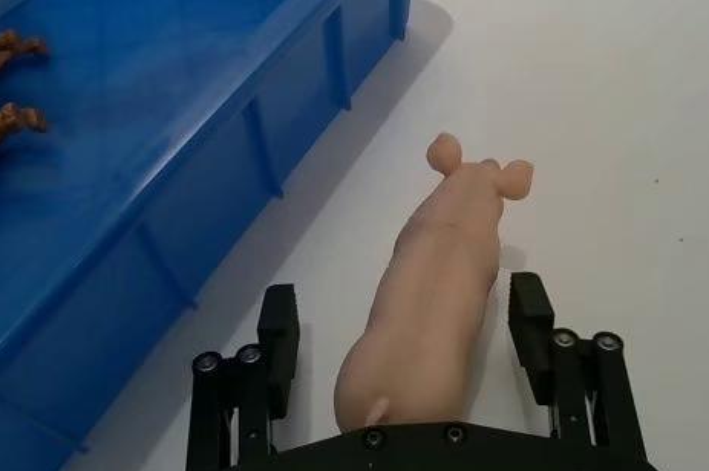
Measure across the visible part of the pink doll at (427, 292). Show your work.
True span ~ 2.7 cm
Endpoints: (382, 277), (485, 313)
Apparent span = sqrt((485 - 382)**2 + (313 - 277)**2) = 109 px
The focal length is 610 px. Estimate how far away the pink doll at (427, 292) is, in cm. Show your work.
Distance = focal length * true span / apparent span = 610 * 2.7 / 109 = 15.1 cm
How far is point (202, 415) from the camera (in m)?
0.136
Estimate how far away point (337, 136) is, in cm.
23.7
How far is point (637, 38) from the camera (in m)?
0.280
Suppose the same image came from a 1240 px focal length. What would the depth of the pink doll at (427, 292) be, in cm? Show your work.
Distance = focal length * true span / apparent span = 1240 * 2.7 / 109 = 30.7 cm
